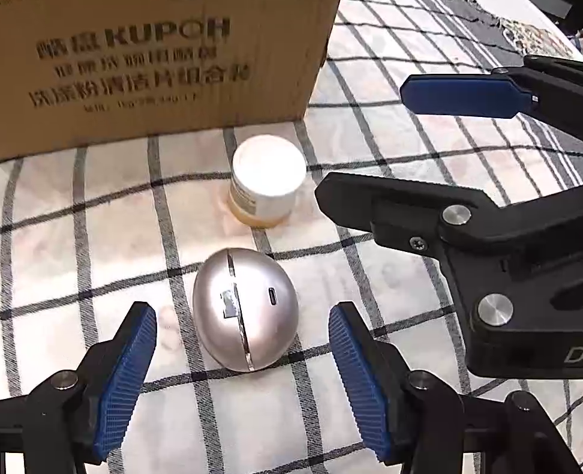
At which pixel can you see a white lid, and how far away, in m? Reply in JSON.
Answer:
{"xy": [268, 179], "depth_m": 0.188}

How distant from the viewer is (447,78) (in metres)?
0.14

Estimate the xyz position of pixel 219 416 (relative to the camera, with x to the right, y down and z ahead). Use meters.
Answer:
(-0.034, 0.091, 0.169)

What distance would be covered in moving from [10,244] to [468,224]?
23.4cm

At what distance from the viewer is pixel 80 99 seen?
0.583 feet

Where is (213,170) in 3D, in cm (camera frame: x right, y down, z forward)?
(-4.9, -4.2, 23.0)

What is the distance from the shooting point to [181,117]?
0.22m

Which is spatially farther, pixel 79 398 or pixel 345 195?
pixel 345 195

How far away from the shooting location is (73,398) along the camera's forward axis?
6.6 cm

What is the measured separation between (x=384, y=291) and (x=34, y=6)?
9.59 inches

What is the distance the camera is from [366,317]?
20.8 centimetres

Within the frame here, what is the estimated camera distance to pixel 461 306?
0.223 ft

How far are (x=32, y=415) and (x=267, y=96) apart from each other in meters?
0.21

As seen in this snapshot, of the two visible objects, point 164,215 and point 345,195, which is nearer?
point 345,195

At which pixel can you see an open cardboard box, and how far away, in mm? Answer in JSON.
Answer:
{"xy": [133, 30], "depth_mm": 150}

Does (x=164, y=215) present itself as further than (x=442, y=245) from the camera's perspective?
Yes

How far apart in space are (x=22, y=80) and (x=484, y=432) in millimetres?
241

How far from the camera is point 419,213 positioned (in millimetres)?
90

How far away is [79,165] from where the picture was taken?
0.21m
